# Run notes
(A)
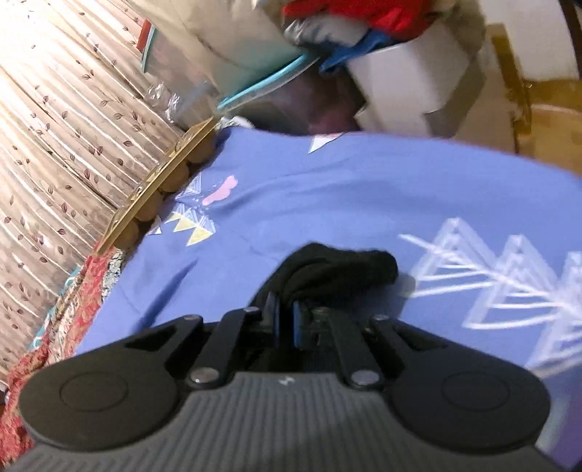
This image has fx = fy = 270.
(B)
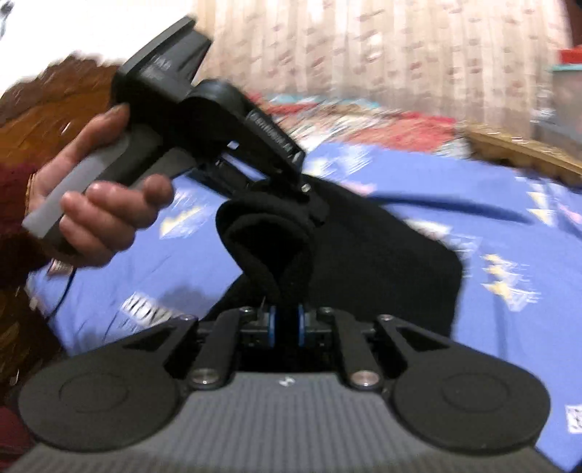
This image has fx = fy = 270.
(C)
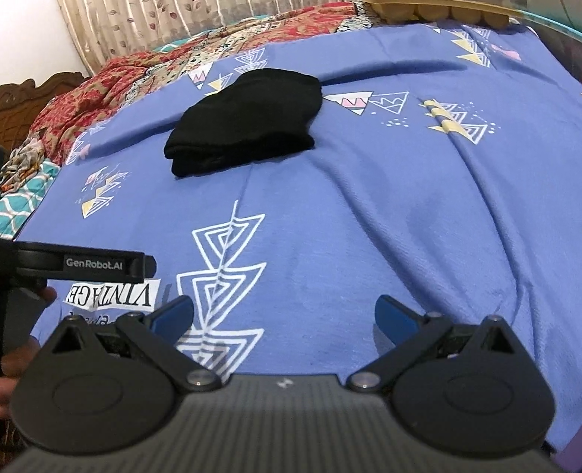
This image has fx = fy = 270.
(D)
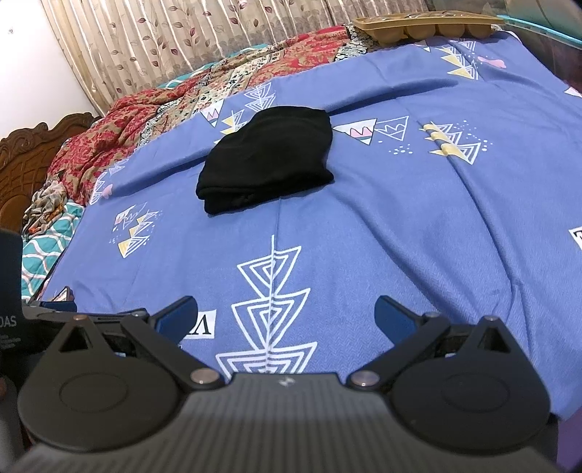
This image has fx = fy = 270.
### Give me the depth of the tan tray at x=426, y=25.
Roughly 45.4 cm.

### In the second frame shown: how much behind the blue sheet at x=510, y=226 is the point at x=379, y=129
33.0 cm farther.

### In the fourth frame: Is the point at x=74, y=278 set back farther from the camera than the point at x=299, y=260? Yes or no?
yes

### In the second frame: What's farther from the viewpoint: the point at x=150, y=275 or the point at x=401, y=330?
I think the point at x=150, y=275.

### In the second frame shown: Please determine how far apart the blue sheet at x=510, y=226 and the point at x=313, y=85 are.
Straight line: 121.6 cm.

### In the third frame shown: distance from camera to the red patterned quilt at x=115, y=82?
74.6 cm, roughly.

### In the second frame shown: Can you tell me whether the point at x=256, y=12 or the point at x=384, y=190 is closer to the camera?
The point at x=384, y=190 is closer.

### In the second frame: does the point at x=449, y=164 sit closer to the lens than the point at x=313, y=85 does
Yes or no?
yes

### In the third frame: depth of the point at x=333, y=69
Around 44.6 cm.

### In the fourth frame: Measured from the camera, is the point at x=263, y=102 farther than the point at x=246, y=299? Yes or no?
yes

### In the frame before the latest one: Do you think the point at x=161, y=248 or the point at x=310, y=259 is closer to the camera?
The point at x=310, y=259 is nearer the lens.

